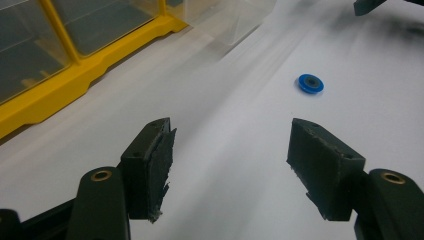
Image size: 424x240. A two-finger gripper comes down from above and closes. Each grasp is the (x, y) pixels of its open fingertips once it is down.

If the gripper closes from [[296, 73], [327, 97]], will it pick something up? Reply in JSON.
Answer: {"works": true}

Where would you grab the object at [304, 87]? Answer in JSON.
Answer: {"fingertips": [[289, 76], [330, 96]]}

